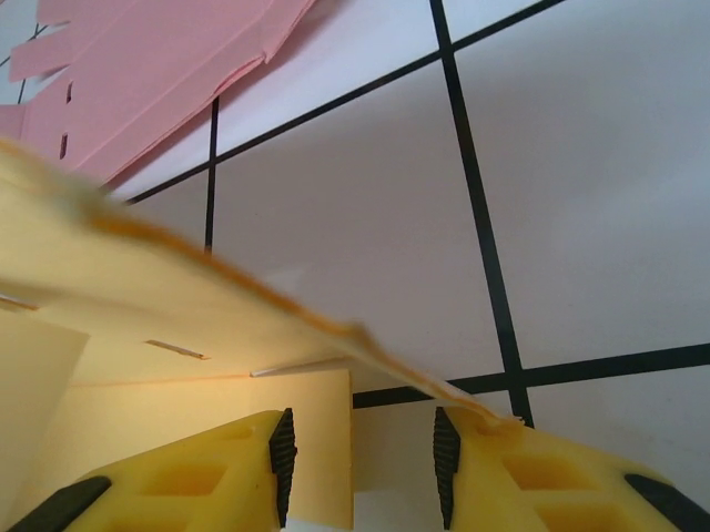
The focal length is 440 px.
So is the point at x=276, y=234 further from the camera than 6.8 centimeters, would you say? yes
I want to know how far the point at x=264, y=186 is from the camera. 15.9 centimeters
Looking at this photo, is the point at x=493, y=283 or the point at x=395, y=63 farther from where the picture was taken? the point at x=395, y=63
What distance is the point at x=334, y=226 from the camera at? 13.7 centimeters
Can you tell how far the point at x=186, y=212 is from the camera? 17.7 centimeters
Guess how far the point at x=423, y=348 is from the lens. 11.2 centimeters
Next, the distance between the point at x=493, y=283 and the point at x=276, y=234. 7.5 centimeters
